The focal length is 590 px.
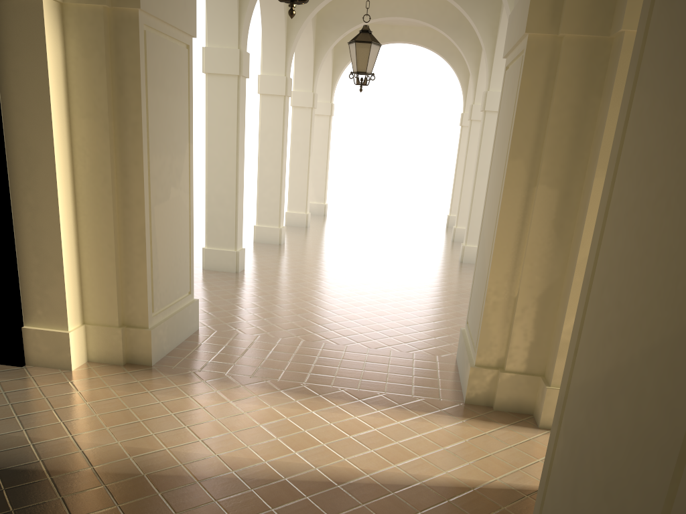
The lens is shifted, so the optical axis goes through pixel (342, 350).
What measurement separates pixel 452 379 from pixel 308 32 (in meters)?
13.6

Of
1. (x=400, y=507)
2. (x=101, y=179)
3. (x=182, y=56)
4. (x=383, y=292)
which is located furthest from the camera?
(x=383, y=292)

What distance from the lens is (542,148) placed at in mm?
5470

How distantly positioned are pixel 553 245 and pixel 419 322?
369 centimetres

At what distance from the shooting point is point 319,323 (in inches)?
344

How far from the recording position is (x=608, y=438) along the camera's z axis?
2.24 meters

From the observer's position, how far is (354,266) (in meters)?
13.2

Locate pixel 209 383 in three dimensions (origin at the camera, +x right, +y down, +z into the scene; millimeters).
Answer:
(-1434, 351, 6294)

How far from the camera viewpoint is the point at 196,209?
68.8 ft

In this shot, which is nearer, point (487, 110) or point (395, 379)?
point (395, 379)

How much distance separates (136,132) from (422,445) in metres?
4.16

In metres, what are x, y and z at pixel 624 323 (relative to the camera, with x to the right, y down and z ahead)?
(1.06, -0.10, 2.22)

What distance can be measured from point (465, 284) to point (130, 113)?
8037 millimetres

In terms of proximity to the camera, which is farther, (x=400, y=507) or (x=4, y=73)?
(x=4, y=73)

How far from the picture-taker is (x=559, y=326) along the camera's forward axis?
5722 mm

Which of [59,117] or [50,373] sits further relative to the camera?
[50,373]

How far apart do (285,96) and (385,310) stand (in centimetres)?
731

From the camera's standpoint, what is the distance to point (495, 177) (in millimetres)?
6288

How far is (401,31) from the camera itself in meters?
20.2

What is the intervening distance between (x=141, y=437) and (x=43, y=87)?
339 cm

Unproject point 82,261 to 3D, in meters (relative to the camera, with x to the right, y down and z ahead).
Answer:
(-2.78, -0.95, 6.27)

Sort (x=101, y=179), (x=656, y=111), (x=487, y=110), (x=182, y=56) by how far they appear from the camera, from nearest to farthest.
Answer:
(x=656, y=111) < (x=101, y=179) < (x=182, y=56) < (x=487, y=110)

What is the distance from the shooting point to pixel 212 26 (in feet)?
33.6
